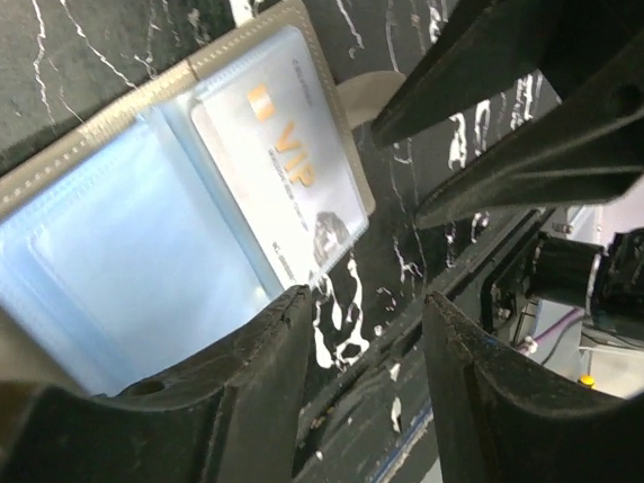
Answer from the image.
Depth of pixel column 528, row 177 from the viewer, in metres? 0.161 m.
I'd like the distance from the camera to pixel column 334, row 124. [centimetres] 20.8 cm.
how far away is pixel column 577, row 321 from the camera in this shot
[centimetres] 63.0 cm.
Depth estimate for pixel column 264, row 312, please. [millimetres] 122 mm.
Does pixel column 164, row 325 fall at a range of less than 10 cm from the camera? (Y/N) N.
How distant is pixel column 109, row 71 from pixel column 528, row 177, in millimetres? 136 mm.
